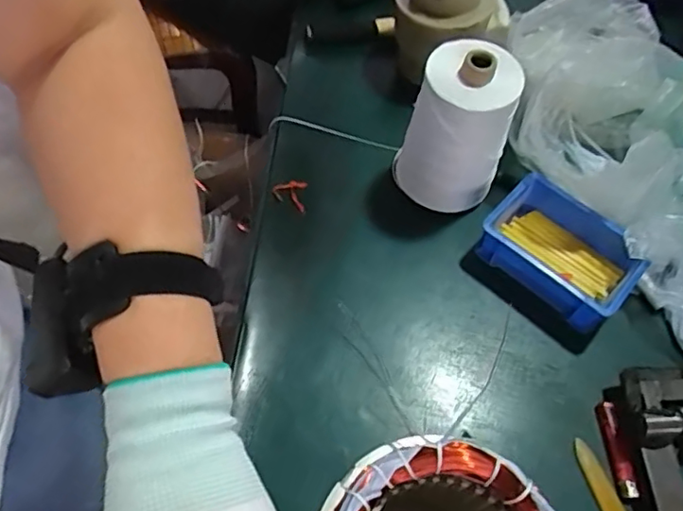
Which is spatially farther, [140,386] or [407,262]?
[407,262]

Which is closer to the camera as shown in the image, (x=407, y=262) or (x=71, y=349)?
(x=71, y=349)

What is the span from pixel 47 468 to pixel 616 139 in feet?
2.26

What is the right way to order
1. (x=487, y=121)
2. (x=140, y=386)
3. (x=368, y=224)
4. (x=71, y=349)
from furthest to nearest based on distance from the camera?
(x=368, y=224), (x=487, y=121), (x=71, y=349), (x=140, y=386)

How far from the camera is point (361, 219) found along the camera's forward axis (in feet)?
2.14

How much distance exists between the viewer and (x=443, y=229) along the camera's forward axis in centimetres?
63.4

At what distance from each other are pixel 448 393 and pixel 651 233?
0.24 metres

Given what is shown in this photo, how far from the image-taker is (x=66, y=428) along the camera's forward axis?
54.7 cm

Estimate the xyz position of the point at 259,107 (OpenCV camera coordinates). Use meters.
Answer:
(-0.174, -0.315, 1.254)

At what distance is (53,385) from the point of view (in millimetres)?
305

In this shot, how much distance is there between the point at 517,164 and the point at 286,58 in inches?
13.18

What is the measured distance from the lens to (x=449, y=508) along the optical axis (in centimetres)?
47.3

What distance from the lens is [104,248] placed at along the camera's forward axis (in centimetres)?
28.0

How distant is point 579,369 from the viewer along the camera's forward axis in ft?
1.85

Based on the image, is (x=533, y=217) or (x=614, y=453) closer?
(x=614, y=453)

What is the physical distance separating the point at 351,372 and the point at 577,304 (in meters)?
0.22

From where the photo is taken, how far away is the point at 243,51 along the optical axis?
1.17m

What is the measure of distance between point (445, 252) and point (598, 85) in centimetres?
23.5

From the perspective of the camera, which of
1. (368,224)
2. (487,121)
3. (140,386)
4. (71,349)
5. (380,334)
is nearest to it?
(140,386)

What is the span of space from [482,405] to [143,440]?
370 millimetres

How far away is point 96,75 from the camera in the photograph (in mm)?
281

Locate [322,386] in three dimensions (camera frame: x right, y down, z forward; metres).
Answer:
(-0.018, 0.123, 0.553)

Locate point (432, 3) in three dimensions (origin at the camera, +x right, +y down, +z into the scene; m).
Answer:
(0.098, -0.271, 0.636)
